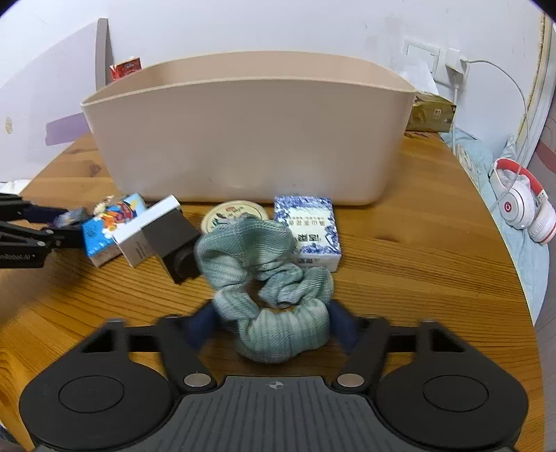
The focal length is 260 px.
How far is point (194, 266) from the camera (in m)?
0.172
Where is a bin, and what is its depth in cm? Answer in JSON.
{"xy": [243, 139], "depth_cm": 17.1}
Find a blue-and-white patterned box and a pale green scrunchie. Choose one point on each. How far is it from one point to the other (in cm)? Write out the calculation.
Blue-and-white patterned box: at (307, 226), depth ≈ 18.4 cm
Pale green scrunchie: at (229, 260), depth ≈ 12.8 cm
Offset across the image ≈ 5.0 cm
Depth offset = 18.4 - 12.8 = 5.6 cm
Straight-line distance = sqrt(offset across the image^2 + depth offset^2) = sqrt(5.0^2 + 5.6^2) = 7.5 cm
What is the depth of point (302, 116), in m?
0.156
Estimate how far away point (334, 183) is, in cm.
20.3
